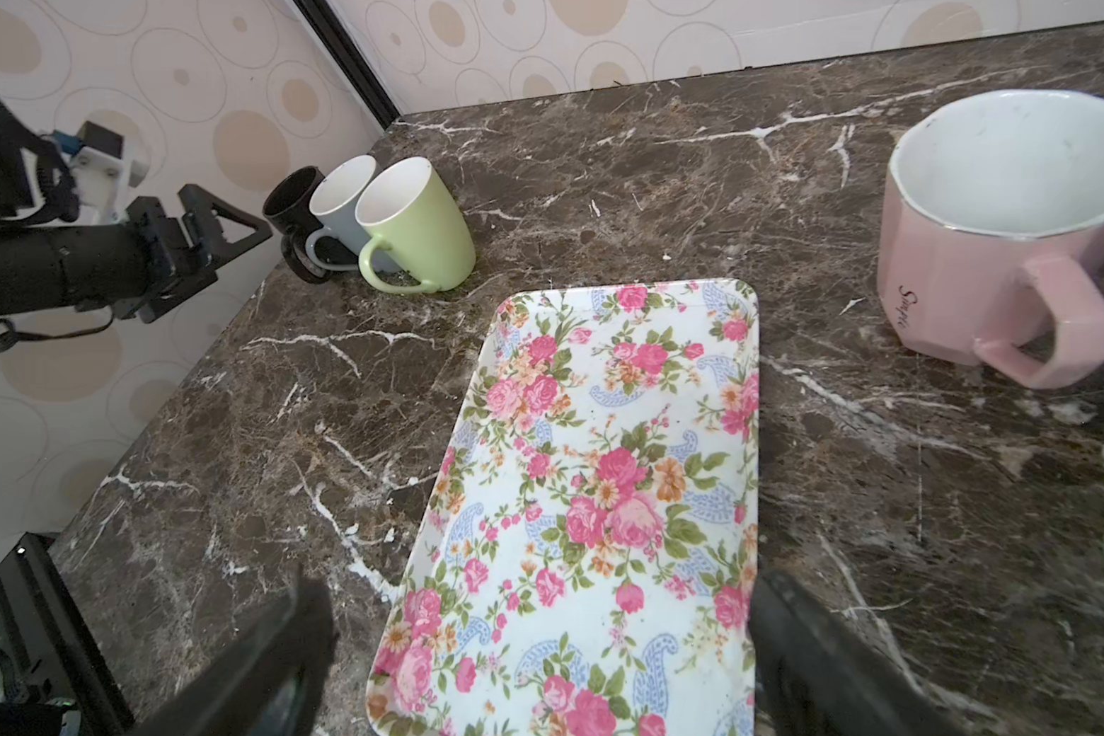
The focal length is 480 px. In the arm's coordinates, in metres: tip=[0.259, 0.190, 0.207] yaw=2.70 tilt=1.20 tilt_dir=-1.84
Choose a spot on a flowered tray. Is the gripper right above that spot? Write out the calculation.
Flowered tray: pixel (587, 495)
Where the gripper would land: (699, 689)
Error right in the picture ~ -0.049 m
Error up in the picture ~ 0.097 m
Picture right, in the arm's axes = (cos(yaw), sin(yaw)) = (cos(2.70), sin(2.70)) = (-0.904, 0.427)
Picture up, in the arm's axes = (-sin(yaw), cos(yaw)) = (-0.427, -0.904)
Move = error right * picture right + error up * picture up = -0.049 * (-0.904, 0.427) + 0.097 * (-0.427, -0.904) = (0.003, -0.109) m
Goal = tip + move = (0.259, 0.190) + (0.003, -0.109) = (0.262, 0.081) m
Distance to move = sqrt(0.003**2 + (-0.109)**2) = 0.109 m
Lined up (within 0.02 m)? 0.109 >= 0.02, so no
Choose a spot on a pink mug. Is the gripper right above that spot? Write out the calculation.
Pink mug: pixel (990, 260)
Where the gripper would land: (699, 689)
Error right in the picture ~ 0.160 m
Error up in the picture ~ 0.121 m
Picture right, in the arm's axes = (cos(yaw), sin(yaw)) = (cos(2.70), sin(2.70)) = (-0.904, 0.427)
Picture up, in the arm's axes = (-sin(yaw), cos(yaw)) = (-0.427, -0.904)
Move = error right * picture right + error up * picture up = 0.160 * (-0.904, 0.427) + 0.121 * (-0.427, -0.904) = (-0.196, -0.041) m
Goal = tip + move = (0.259, 0.190) + (-0.196, -0.041) = (0.063, 0.149) m
Distance to move = sqrt((-0.196)**2 + (-0.041)**2) = 0.200 m
Lined up (within 0.02 m)? 0.200 >= 0.02, so no
